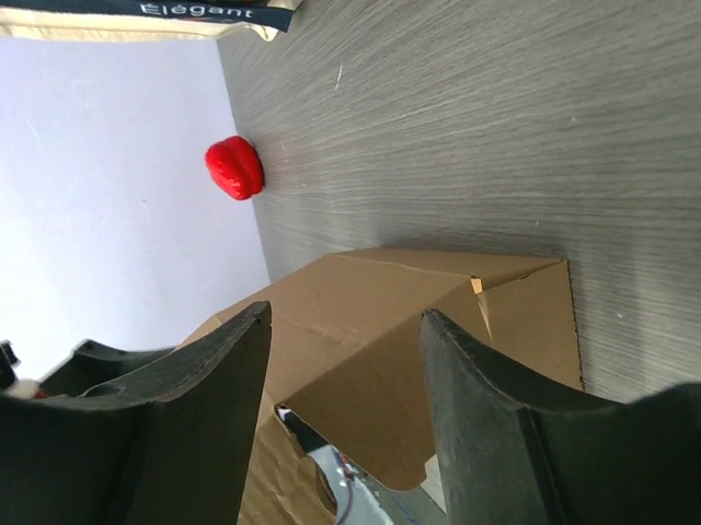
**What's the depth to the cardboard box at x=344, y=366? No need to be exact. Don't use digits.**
sixteen centimetres

